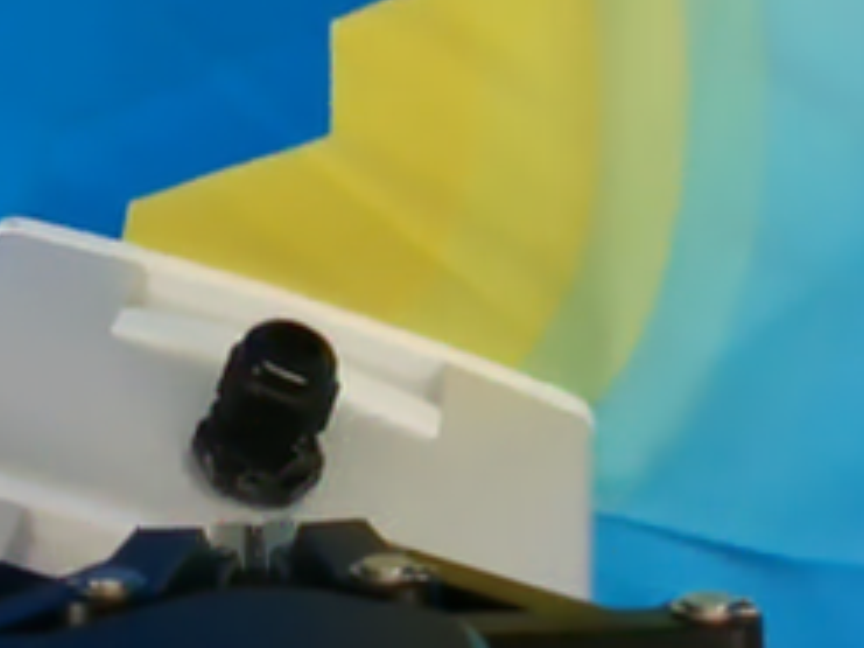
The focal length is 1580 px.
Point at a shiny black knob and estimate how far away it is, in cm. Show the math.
Position in the image: (271, 404)
Edges: (215, 395), (324, 431)
Size in the image = sqrt((324 - 215)^2 + (431 - 395)^2) = 115 px
True size: about 2.6 cm
Distance = focal length * true size / size in the image = 1580 * 2.6 / 115 = 35.7 cm
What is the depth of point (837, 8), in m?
0.359
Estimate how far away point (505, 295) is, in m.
0.413
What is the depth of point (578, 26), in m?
0.373
